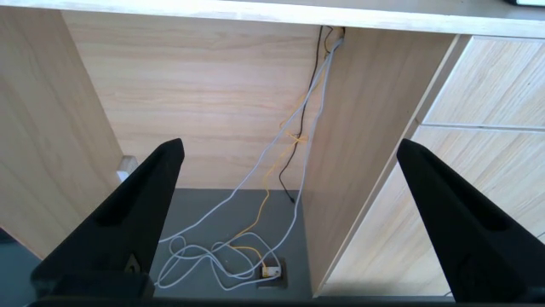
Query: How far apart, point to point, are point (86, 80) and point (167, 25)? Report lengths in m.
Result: 0.305 meters
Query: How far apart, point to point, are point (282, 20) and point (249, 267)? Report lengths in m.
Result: 0.919 meters
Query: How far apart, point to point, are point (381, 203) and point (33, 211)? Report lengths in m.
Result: 0.777 meters
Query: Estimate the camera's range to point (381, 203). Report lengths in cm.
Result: 52.5 centimeters
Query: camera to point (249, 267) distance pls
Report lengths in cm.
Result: 103.3 centimeters
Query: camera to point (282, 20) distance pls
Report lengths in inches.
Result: 11.2 inches
